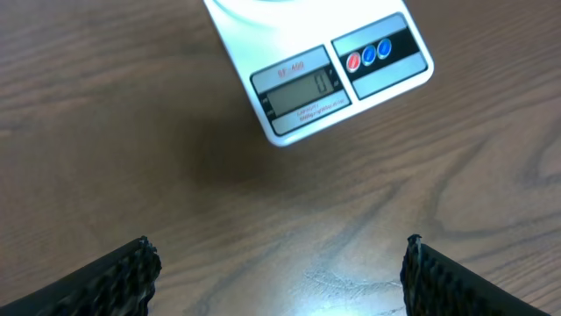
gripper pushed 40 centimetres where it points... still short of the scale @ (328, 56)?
no
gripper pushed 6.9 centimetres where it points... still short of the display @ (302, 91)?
yes
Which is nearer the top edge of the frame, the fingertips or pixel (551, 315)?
the fingertips
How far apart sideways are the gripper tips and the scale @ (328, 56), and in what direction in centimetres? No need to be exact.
right by 4 centimetres
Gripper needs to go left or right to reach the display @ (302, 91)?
right
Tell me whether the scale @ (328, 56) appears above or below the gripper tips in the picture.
above
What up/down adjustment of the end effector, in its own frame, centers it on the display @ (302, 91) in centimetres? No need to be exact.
up by 2 centimetres
